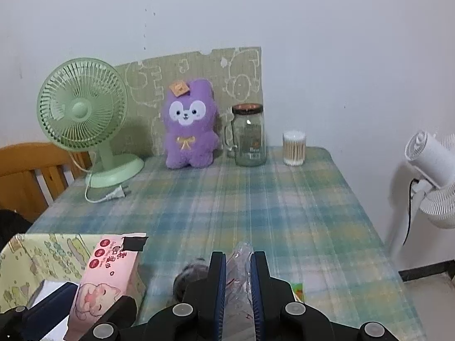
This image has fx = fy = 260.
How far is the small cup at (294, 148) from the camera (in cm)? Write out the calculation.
Actual span ≈ 8.3 cm
Endpoints: (294, 130), (294, 165)
Apparent span = 165 - 130 = 35 px
Distance from the camera = focal length * actual span / apparent span = 260 * 8.3 / 35 = 61.7 cm
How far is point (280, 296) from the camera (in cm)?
8.5
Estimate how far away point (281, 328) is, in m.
0.071
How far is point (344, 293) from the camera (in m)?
0.286
